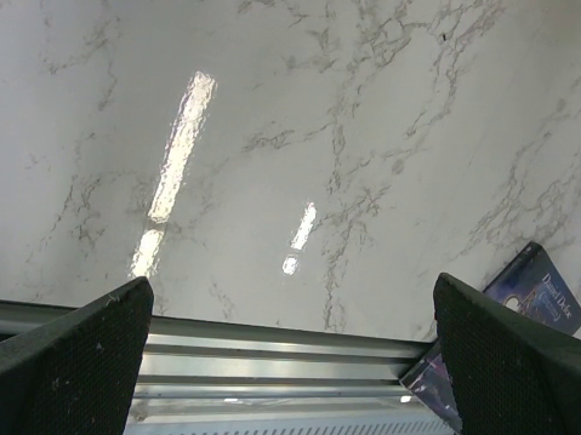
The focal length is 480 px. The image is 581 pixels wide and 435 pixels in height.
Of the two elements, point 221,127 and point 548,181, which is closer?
point 221,127

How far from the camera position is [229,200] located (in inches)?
13.58

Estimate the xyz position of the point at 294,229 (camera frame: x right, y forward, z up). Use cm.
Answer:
(0.3, 38.0, -1.0)

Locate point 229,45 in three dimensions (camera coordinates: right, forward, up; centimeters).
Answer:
(-3.8, 30.0, 10.8)

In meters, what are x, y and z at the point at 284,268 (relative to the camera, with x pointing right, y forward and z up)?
(-0.005, 0.394, -0.042)

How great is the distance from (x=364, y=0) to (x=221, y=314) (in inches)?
10.16

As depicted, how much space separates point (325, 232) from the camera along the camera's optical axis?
39.6 centimetres

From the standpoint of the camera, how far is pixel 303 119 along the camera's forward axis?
34.4 centimetres

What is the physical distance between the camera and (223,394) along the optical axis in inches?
16.51

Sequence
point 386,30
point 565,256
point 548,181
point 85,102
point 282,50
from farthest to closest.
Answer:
point 565,256, point 548,181, point 386,30, point 282,50, point 85,102

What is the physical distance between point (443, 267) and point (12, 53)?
1.328ft

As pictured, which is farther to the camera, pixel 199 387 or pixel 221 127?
pixel 199 387

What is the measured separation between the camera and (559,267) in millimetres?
582

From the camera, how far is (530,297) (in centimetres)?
53.2

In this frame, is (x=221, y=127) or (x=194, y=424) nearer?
(x=221, y=127)

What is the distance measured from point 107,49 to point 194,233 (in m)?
0.13

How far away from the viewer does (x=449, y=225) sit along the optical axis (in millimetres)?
460

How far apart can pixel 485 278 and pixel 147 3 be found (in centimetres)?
43.4

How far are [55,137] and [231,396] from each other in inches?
10.53

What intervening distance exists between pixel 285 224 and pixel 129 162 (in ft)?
0.42

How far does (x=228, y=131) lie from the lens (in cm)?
32.3

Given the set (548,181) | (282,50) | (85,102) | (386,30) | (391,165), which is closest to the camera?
(85,102)

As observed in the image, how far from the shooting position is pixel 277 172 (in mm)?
353
